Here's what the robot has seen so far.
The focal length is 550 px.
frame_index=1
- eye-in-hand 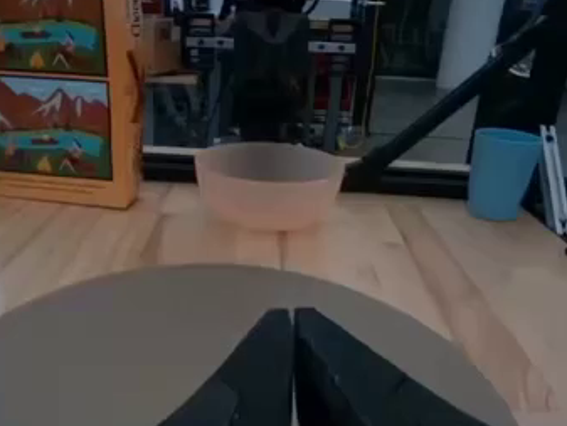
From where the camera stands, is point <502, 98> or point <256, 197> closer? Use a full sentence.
Of point <502, 98> and point <256, 197>, the shallower in depth is point <256, 197>.
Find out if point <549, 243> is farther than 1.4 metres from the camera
No.
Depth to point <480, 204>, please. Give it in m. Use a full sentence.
From the viewpoint of this photo, point <480, 204> is 0.718 metres away.
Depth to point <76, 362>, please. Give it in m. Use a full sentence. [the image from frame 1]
From where the picture was taken, point <76, 362> is about 0.361 metres away.
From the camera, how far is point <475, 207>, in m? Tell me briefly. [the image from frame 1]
Point <475, 207> has a depth from the camera of 0.728 metres.
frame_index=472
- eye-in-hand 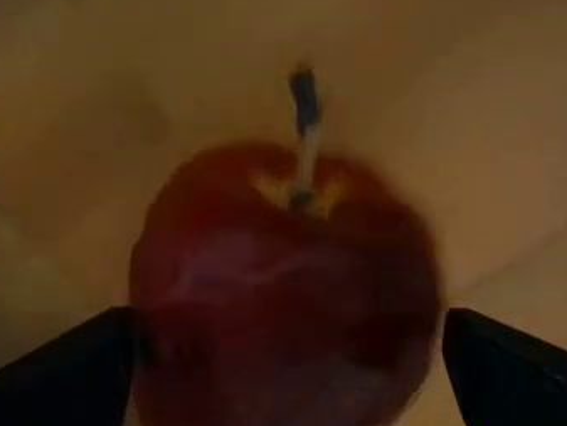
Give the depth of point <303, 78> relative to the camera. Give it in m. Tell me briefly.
Measured from the camera, point <303, 78> is 0.145 metres away.
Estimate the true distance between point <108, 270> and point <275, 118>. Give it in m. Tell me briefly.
As the crow flies, point <108, 270> to point <275, 118> is 0.067 metres.
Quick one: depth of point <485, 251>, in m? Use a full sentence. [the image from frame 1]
Relative to the camera, point <485, 251> sits at a depth of 0.622 metres.
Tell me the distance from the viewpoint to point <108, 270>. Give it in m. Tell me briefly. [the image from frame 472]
In camera coordinates, point <108, 270> has a depth of 0.161 metres.
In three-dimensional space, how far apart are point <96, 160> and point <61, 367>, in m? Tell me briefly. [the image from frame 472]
As the crow flies, point <96, 160> to point <61, 367> is 0.086 metres.
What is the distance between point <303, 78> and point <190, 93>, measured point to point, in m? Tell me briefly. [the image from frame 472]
As the crow flies, point <303, 78> to point <190, 93> is 0.030 metres.
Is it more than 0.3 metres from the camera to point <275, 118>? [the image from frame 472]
No.
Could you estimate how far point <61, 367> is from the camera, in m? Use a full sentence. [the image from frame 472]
From the look of it, point <61, 367> is 0.074 metres from the camera.
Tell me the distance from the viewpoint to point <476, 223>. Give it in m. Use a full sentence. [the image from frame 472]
From the look of it, point <476, 223> is 0.164 metres from the camera.
